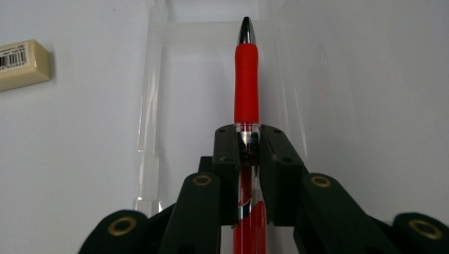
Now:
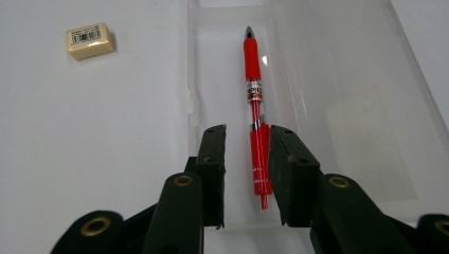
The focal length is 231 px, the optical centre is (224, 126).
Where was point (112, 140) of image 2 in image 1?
[35, 217]
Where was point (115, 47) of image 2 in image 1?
[54, 73]
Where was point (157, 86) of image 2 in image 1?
[105, 134]
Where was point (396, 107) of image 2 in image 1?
[443, 177]
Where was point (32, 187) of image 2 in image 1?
out of view
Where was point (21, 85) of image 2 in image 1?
out of view
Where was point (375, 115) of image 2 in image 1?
[411, 189]
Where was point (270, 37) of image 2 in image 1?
[267, 64]
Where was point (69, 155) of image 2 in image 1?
out of view
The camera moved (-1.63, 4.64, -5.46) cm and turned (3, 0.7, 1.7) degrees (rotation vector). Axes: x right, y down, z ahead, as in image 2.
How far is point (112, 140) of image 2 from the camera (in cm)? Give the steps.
Match in image 1: (35, 217)
Lens distortion: small
With the camera's turn undone = (35, 217) rotated by (-3, -0.7, -1.7) degrees = (29, 238)
Disparity in y = 238 - 140 = 98 px
Pixels from centre = 238 - 126 = 112 px
Depth = (focal length × move down - pixels from centre × move ahead) / disparity = (231 × 4.64 - 112 × (-5.46)) / 98 = (1071.84 - (-611.52)) / 98 = 1683.36 / 98 = 17.2 cm
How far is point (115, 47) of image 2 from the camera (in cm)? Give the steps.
Match in image 1: (54, 73)
Lens distortion: small
With the camera's turn undone = (54, 73) rotated by (-3, -0.7, -1.7) degrees = (50, 90)
Disparity in x = 50 - 115 = -65 px
Pixels from centre = 50 - 224 = -174 px
Depth = (focal length × move right - pixels from centre × move ahead) / disparity = (231 × (-1.63) - (-174) × (-5.46)) / (-65) = (-376.53 - 950.04) / (-65) = -1326.57 / (-65) = 20.4 cm
